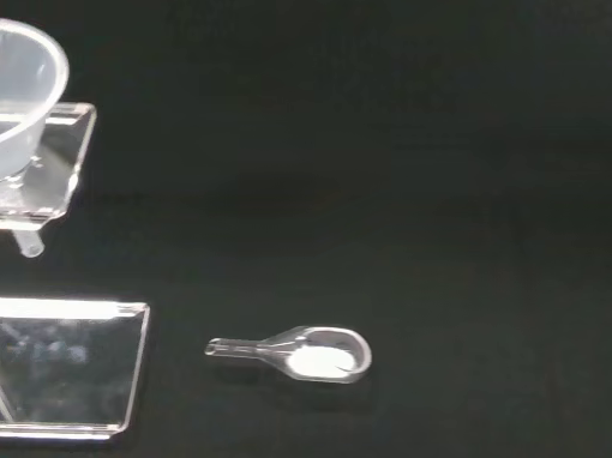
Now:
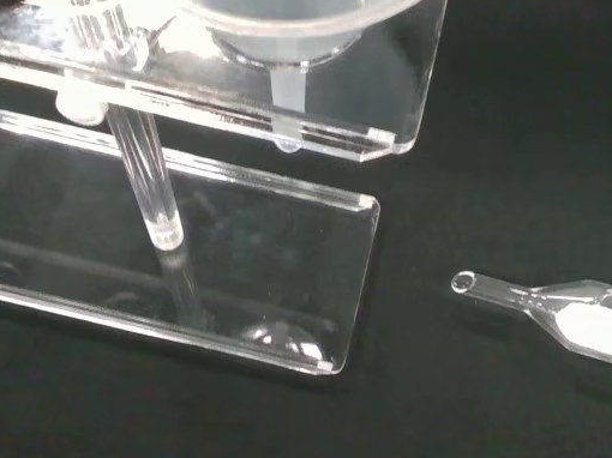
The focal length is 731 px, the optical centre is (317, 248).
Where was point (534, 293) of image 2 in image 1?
[263, 343]
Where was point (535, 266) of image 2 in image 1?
[270, 328]
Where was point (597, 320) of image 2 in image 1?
[317, 356]
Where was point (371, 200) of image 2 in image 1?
[143, 306]
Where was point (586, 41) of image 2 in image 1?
[294, 176]
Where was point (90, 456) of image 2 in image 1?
out of view
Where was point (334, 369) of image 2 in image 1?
[119, 428]
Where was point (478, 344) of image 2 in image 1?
[231, 390]
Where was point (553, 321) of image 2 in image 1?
[284, 362]
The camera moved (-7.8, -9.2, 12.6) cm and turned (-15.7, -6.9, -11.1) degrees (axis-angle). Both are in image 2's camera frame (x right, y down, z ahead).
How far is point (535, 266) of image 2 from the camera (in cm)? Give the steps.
In image 1: (270, 328)
Lens distortion: small
Without the rotation = (270, 328) rotated by (15.7, 6.9, 11.1) degrees = (363, 125)
Disparity in x = 363 - 535 = -172 px
Pixels from centre = 363 - 317 = 46 px
Depth = (focal length * move right - pixels from centre * move ahead) / disparity = (731 * (-7.8) - 46 * 12.6) / (-172) = (-5701.8 - 579.6) / (-172) = -6281.4 / (-172) = 36.5 cm
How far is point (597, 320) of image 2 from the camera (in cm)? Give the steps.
In image 1: (317, 356)
Lens distortion: small
Without the rotation = (317, 356) rotated by (15.7, 6.9, 11.1) degrees = (404, 162)
Disparity in x = 404 - 597 = -193 px
Pixels from centre = 404 - 317 = 87 px
Depth = (focal length * move right - pixels from centre * move ahead) / disparity = (731 * (-7.8) - 87 * 12.6) / (-193) = (-5701.8 - 1096.2) / (-193) = -6798 / (-193) = 35.2 cm
